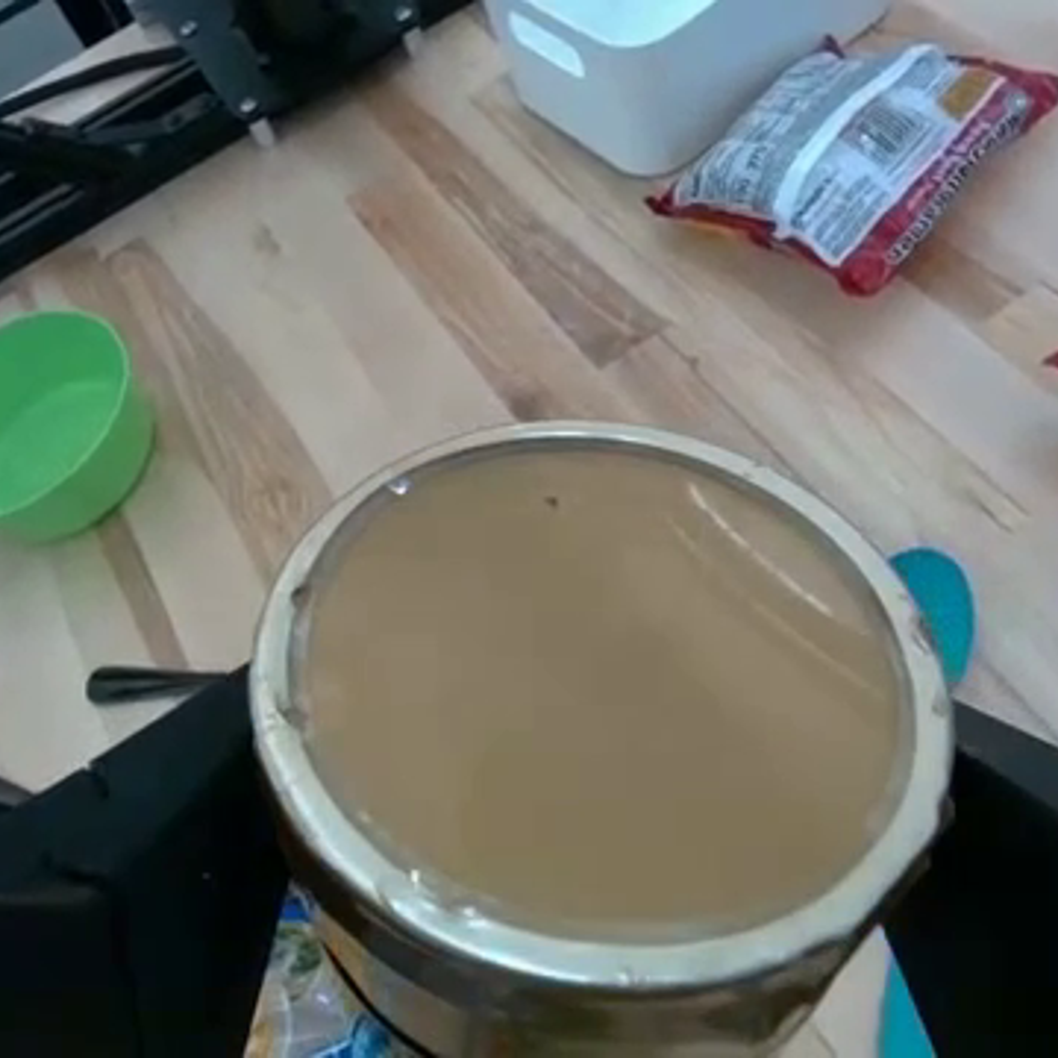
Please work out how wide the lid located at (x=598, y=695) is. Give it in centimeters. 5.8 centimeters
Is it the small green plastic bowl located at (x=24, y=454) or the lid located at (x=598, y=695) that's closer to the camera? the lid
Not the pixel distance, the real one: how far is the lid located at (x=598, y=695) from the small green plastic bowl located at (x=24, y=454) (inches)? 18.8 inches
